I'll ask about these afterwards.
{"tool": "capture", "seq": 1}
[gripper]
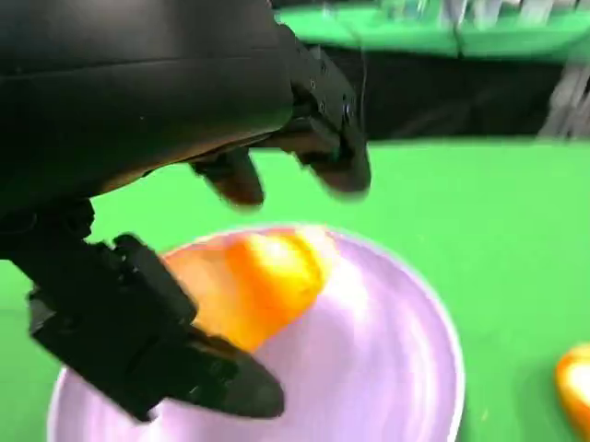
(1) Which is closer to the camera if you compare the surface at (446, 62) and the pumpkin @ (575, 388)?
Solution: the pumpkin @ (575, 388)
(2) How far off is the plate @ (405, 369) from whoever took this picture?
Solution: 0.188 m
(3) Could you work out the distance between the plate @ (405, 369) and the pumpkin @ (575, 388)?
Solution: 0.073 m
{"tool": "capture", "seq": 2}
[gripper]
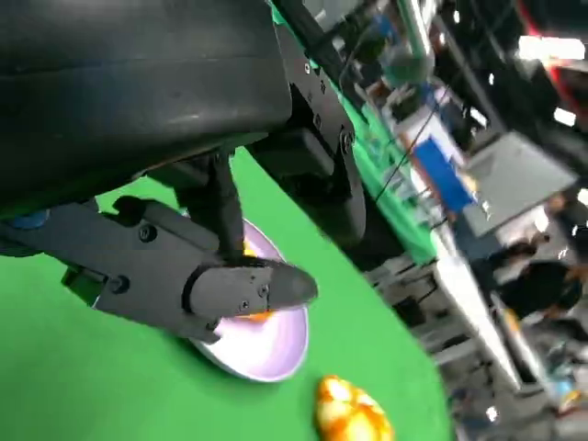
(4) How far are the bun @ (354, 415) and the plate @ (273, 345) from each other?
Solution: 0.109 m
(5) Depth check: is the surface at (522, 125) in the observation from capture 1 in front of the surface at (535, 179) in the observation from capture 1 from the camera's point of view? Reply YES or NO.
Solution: NO
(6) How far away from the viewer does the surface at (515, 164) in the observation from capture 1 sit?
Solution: 0.376 m
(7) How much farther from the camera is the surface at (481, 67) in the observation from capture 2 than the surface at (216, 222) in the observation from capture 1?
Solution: 3.785 m
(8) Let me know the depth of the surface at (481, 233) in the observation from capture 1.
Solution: 0.283 m
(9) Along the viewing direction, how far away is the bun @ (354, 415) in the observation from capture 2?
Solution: 0.371 m
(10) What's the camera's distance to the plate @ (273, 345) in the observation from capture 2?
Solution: 0.387 m
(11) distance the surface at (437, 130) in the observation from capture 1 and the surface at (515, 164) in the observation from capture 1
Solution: 0.332 m
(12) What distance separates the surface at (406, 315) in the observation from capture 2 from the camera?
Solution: 2.173 m
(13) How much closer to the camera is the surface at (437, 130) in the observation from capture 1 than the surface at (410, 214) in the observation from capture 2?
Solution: 0.316 m
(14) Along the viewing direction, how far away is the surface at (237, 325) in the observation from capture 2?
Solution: 0.362 m
